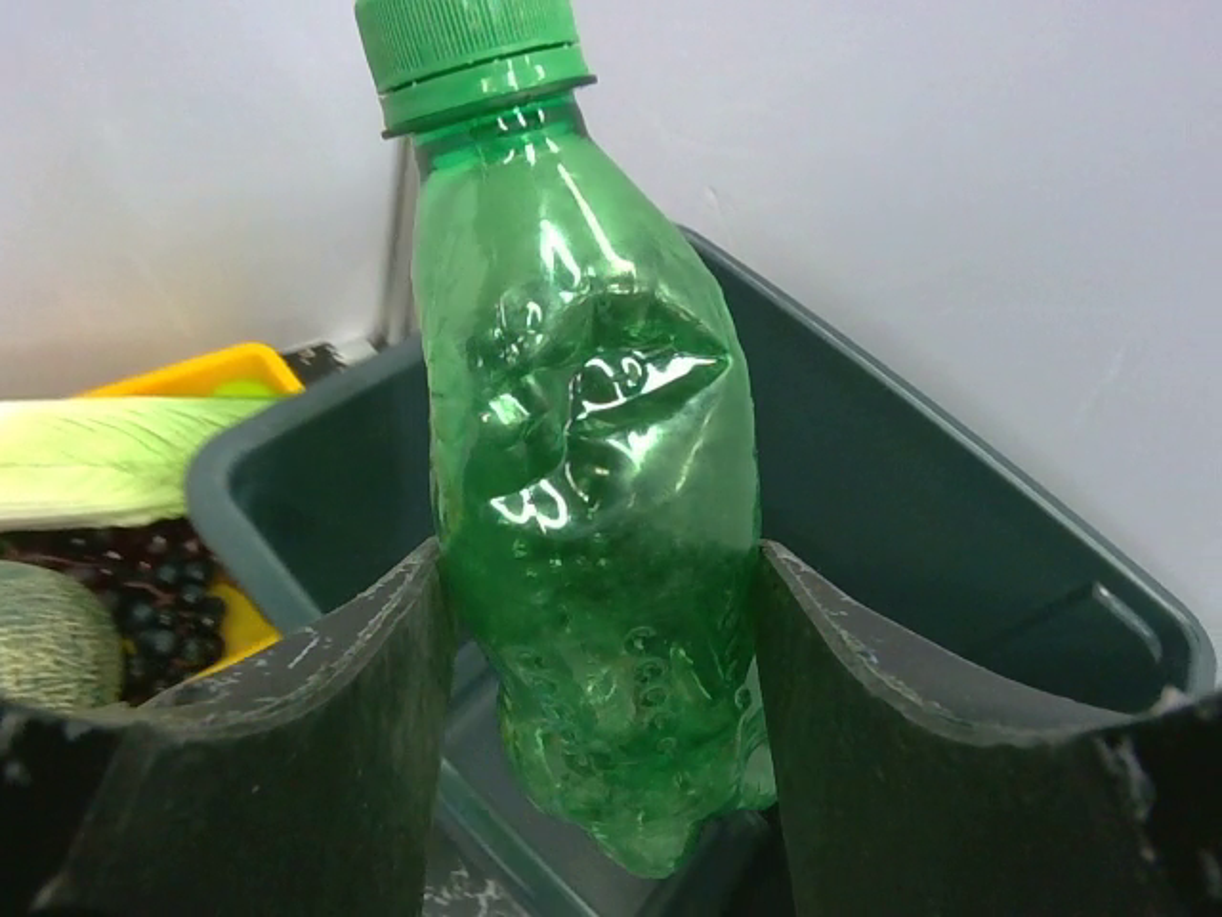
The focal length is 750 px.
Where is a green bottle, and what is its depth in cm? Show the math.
Position in the image: (573, 383)
Edge pixels: (431, 451), (753, 400)
Size in the image = sqrt((753 - 431)^2 + (451 - 400)^2) = 326 px
True size: about 5.5 cm
Distance = focal length * true size / size in the image = 750 * 5.5 / 326 = 12.7 cm
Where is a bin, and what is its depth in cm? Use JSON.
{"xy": [917, 497], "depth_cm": 36.6}
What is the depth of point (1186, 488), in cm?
31.6
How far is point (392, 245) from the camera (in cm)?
66.2
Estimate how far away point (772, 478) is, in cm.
41.7
